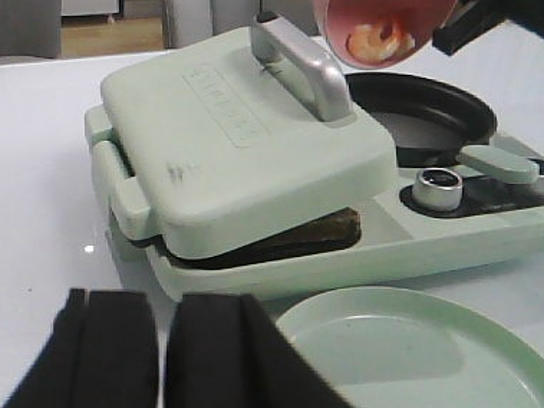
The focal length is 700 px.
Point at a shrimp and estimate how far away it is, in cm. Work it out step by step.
Pixel: (382, 40)
Edges: (347, 48), (411, 35)
Span in the image = sqrt((411 - 347)**2 + (48 - 35)**2) = 65 px
Actual span ~ 5.7 cm
Depth = focal length * actual span / span in the image = 700 * 5.7 / 65 = 61.4 cm
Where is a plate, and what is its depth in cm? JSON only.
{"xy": [439, 377], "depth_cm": 44.9}
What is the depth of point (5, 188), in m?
0.653
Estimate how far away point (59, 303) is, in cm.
51.5
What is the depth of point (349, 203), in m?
0.455
